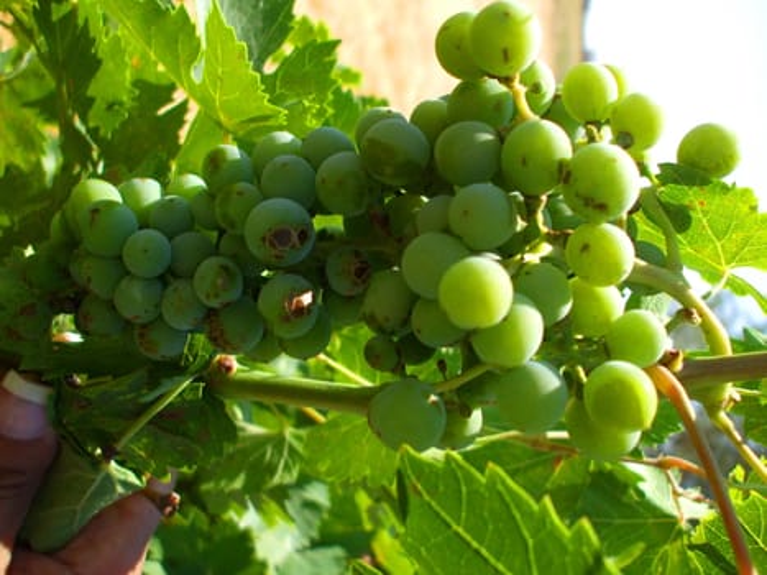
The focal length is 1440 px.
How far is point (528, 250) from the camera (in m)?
0.252
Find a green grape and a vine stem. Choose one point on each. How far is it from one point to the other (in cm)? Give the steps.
Green grape: pixel (601, 183), depth ≈ 23.9 cm
Vine stem: pixel (150, 414), depth ≈ 28.8 cm
Difference across the image ≈ 9.3 cm
Depth difference = 28.8 − 23.9 = 4.9 cm
Total distance = √(difference across the image² + depth difference²) = √(9.3² + 4.9²) = 10.5 cm
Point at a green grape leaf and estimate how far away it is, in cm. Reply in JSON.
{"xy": [73, 498], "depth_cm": 30.2}
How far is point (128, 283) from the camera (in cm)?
26.1
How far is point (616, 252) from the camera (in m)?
0.240
